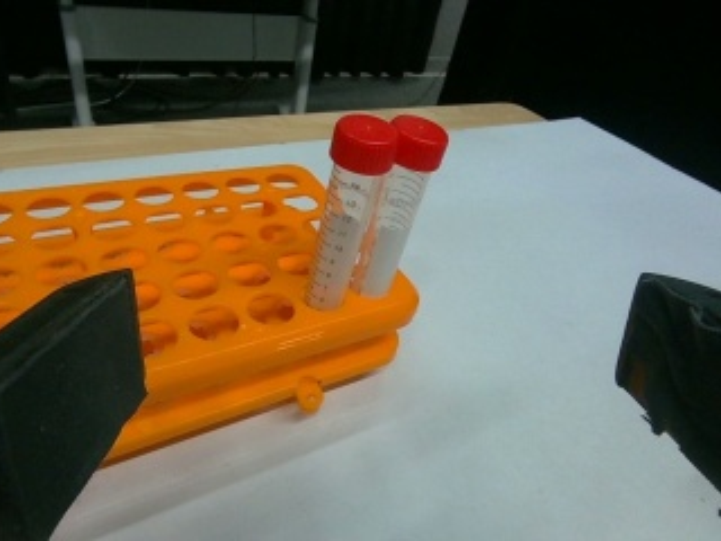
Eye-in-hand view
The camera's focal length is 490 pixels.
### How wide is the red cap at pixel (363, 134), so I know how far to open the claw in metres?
0.019m.

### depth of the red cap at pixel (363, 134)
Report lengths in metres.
0.150m.

